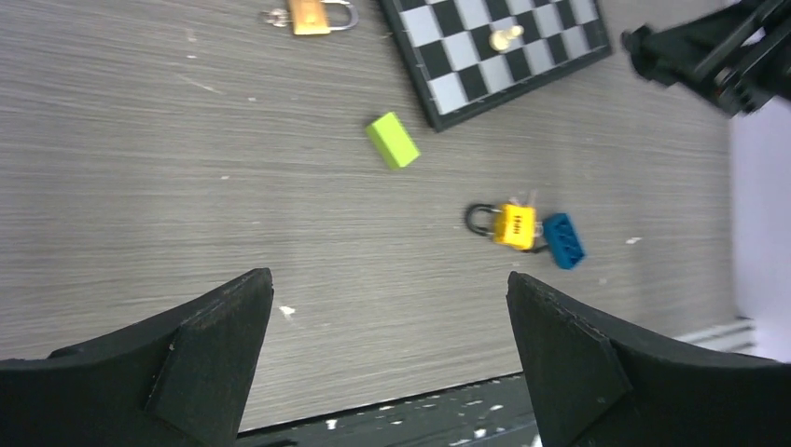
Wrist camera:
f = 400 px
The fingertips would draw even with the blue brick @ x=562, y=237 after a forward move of 22.0 cm.
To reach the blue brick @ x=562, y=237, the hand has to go right.
